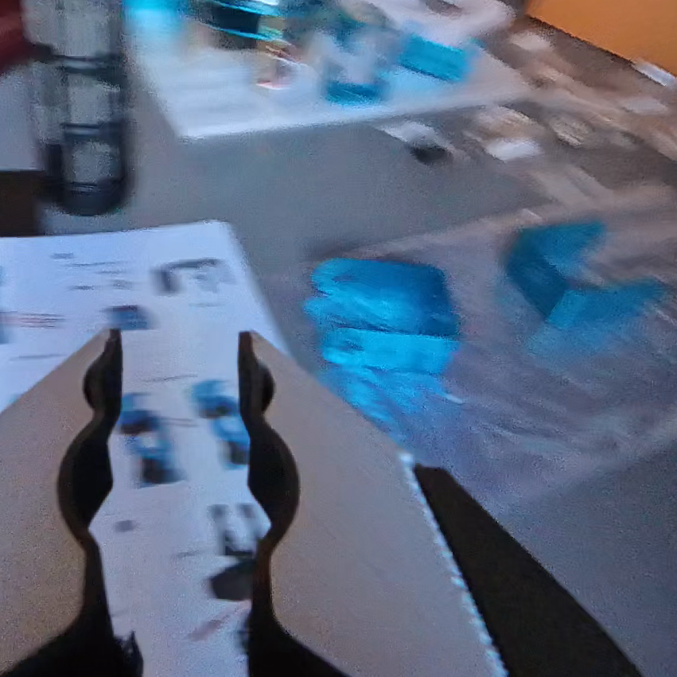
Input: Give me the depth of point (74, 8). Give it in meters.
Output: roughly 0.301 meters
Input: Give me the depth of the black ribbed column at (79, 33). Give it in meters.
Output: roughly 0.309 meters
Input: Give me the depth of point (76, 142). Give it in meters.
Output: roughly 0.346 meters
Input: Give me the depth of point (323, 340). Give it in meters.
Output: roughly 0.348 meters
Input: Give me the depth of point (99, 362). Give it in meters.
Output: roughly 0.113 meters
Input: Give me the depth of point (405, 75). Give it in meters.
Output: roughly 0.584 meters
